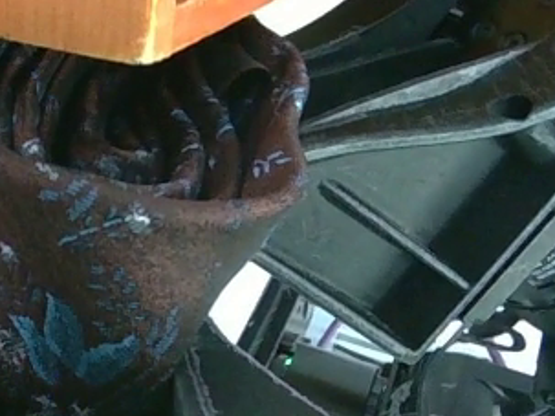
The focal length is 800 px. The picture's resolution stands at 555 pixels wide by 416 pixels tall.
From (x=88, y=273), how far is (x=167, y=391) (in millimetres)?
16

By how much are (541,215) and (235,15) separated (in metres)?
0.107

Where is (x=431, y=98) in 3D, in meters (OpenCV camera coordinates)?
(0.034, -0.025, 0.192)

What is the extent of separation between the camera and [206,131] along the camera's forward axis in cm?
11.9

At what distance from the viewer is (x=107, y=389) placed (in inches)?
3.40

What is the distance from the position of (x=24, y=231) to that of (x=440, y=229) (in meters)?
0.139

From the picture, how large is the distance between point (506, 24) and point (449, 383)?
0.264 metres

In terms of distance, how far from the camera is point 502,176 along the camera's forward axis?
20.6cm

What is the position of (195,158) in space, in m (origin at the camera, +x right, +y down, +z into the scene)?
(-0.012, -0.007, 0.114)

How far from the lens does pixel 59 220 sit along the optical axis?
8.3 centimetres

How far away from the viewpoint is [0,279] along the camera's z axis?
0.089 meters

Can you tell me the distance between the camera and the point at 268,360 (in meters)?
0.474

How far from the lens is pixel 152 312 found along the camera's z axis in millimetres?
90

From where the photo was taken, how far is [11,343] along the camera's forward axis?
94 mm

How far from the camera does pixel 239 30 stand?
0.135 meters

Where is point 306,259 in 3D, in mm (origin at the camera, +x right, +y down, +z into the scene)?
(6, 12, 194)

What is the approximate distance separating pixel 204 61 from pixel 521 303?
17.9 centimetres
